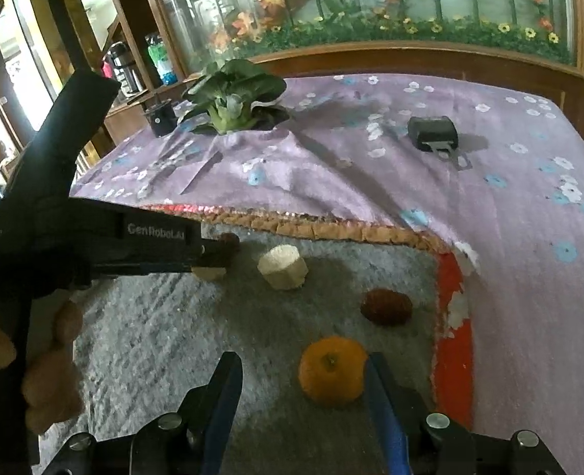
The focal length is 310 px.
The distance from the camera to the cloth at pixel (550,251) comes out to 17.1 cm.
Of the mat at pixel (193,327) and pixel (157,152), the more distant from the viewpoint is pixel (157,152).
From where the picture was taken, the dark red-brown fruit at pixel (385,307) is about 15.8 cm away.
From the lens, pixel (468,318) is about 14.9 cm away.
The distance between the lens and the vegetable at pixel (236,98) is 37.5 cm.
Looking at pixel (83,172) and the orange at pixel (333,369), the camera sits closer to the orange at pixel (333,369).
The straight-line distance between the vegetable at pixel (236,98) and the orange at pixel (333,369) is 35.5 cm.
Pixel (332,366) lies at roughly 12.7 cm from the camera.
